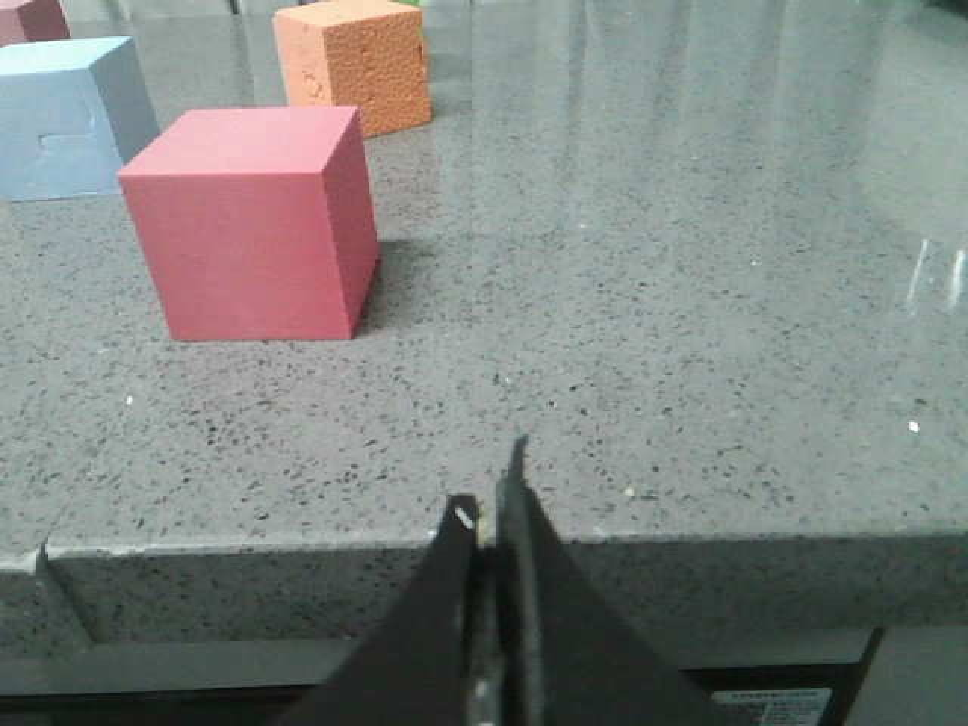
<question>Which side of the pink cube @ x=250, y=204, right or left from the camera's view, is nearer to the notched blue block @ x=76, y=105 for a hand to reach in?</question>
<answer>left</answer>
<question>Moving the notched blue block @ x=76, y=105 and the pink cube @ x=250, y=204 only sideways so that one eclipses the other as seen from the camera, which does the eclipsing, the pink cube @ x=250, y=204 or the notched blue block @ x=76, y=105?</question>
<answer>the pink cube</answer>
<question>If the pink cube @ x=250, y=204 is to end up where the notched blue block @ x=76, y=105 is now, must it go left or right in the camera view?</question>
<answer>left</answer>
<question>Raising the minimum range of a depth filter until one of the notched blue block @ x=76, y=105 or the pink cube @ x=250, y=204 is dropped, which goes first?</question>
<answer>the pink cube</answer>
